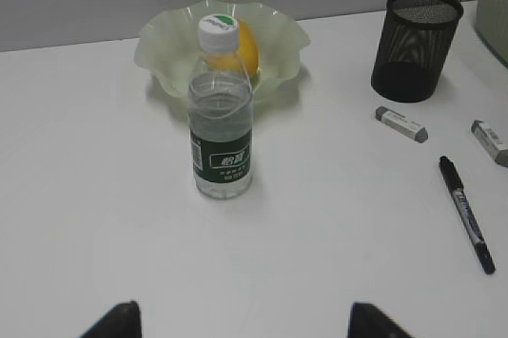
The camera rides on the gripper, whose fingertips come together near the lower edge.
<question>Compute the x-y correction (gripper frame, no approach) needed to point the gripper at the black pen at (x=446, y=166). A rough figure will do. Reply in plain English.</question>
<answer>The gripper should go 213 millimetres to the right and 57 millimetres down.</answer>
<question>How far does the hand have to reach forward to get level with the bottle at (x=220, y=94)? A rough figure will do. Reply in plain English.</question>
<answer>About 293 millimetres.</answer>
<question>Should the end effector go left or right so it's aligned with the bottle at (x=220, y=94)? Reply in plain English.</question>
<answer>My answer: left.</answer>
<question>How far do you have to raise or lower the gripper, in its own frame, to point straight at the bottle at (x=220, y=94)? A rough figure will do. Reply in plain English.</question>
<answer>Should be 25 millimetres up.</answer>
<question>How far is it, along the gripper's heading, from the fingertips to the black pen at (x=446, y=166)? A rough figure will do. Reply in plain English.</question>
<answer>Still 364 millimetres.</answer>
